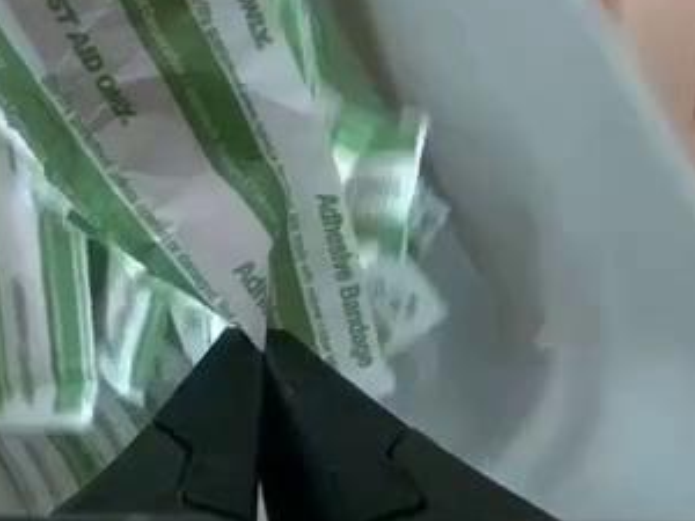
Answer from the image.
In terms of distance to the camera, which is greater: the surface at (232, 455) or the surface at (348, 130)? The surface at (348, 130)
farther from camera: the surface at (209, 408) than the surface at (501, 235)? No
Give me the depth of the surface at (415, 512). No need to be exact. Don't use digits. Sixty-two millimetres
